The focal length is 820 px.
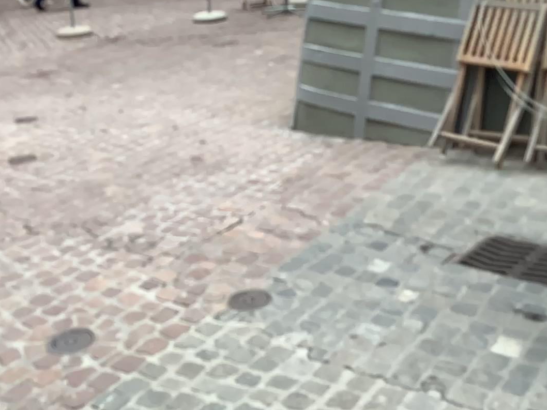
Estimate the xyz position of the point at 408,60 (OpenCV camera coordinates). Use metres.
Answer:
(0.80, -0.86, 4.88)

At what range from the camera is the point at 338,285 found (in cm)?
331

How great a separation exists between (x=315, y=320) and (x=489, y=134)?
202cm

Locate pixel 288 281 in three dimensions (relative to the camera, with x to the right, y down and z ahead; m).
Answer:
(0.06, 0.31, 3.37)

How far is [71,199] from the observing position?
14.7ft

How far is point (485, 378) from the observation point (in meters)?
2.65

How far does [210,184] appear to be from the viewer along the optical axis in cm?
456

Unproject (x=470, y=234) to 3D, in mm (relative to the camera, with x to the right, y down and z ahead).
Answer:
(867, 128, 3713)

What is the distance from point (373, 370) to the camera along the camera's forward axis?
2.72 meters

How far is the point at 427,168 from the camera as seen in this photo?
14.9ft

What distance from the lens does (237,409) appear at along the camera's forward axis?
2562 millimetres

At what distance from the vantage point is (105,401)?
265 centimetres

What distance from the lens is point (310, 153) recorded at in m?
4.95

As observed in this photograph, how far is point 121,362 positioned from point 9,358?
428 millimetres
